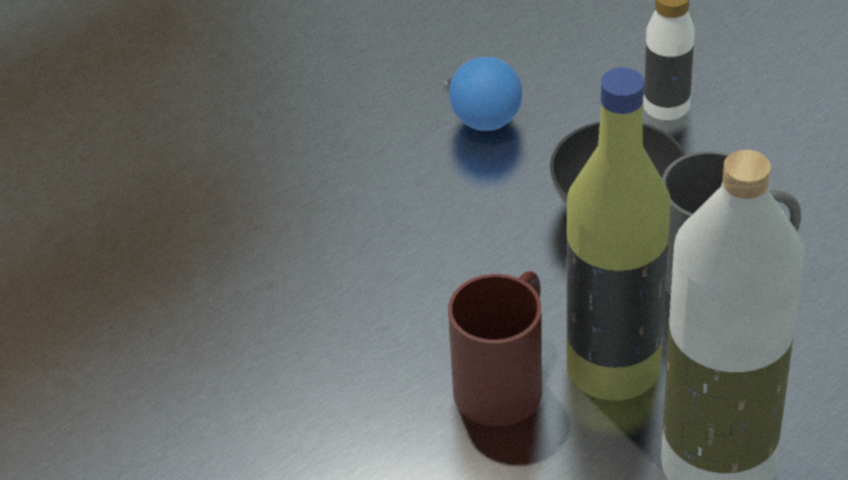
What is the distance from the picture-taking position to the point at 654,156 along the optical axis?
5.465 ft

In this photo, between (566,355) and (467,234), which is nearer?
(566,355)

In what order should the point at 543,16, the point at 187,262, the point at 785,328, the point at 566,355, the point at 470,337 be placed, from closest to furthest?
1. the point at 785,328
2. the point at 470,337
3. the point at 566,355
4. the point at 187,262
5. the point at 543,16

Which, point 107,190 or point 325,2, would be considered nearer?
point 107,190

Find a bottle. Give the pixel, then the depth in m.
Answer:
(731, 330), 1.289 m

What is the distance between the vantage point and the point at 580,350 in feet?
4.864

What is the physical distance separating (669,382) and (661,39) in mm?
406

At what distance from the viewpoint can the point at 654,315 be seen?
1.452 meters

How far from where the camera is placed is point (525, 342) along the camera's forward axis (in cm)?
143.4

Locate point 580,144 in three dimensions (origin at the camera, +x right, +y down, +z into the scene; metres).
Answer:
(0.138, -0.084, 1.667)

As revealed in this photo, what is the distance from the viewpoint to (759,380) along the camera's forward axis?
1330mm

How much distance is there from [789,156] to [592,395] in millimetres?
331

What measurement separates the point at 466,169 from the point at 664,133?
0.594 ft

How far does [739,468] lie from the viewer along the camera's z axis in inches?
55.03

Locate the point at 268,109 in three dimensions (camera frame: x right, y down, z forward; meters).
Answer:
(-0.145, -0.122, 1.772)

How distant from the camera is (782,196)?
1.536m

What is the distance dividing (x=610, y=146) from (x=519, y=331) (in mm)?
222

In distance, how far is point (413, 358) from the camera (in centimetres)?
154.8
